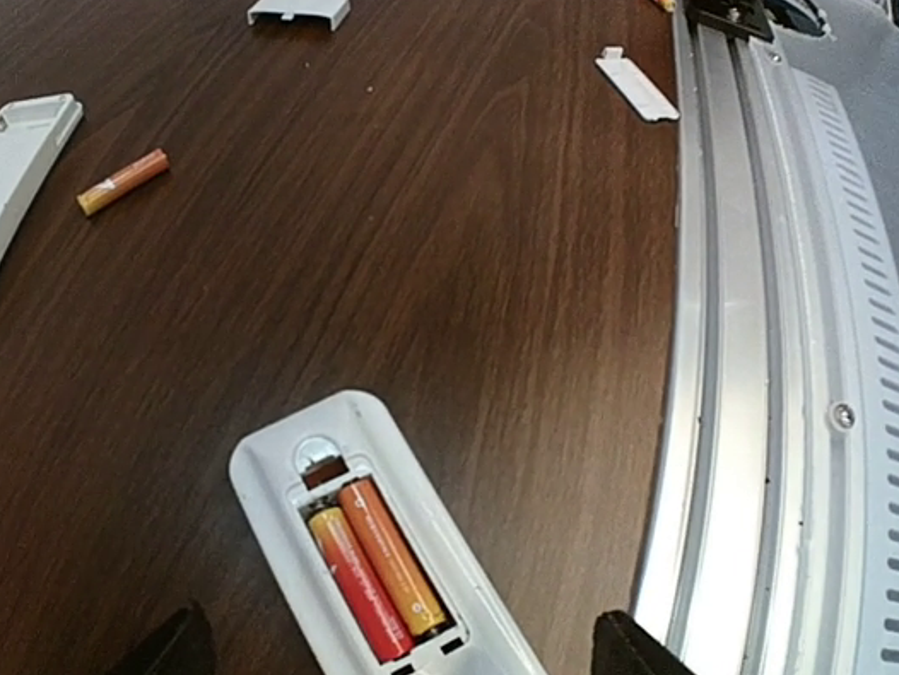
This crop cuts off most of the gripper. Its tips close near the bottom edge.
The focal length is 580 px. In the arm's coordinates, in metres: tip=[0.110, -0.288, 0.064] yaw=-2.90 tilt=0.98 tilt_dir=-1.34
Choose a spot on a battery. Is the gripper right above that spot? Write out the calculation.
Battery: pixel (390, 641)
Spot straight below the gripper: (400, 650)
Gap right in the picture ≈ -0.002 m
Gap up in the picture ≈ 0.003 m
Picture right, in the arm's axes = (cos(yaw), sin(yaw)) = (cos(-2.90), sin(-2.90)) = (-0.971, -0.239)
Picture up, in the arm's axes = (-sin(yaw), cos(yaw)) = (0.239, -0.971)
Move = gap right · picture right + gap up · picture up = -0.002 · (-0.971, -0.239) + 0.003 · (0.239, -0.971) = (0.003, -0.002) m
Target = tip + move = (0.110, -0.288) + (0.003, -0.002) = (0.113, -0.290) m
Length of the move = √(0.003² + (-0.002)²) = 0.004 m
Lined up (within 0.02 m)? 0.004 < 0.02, so yes
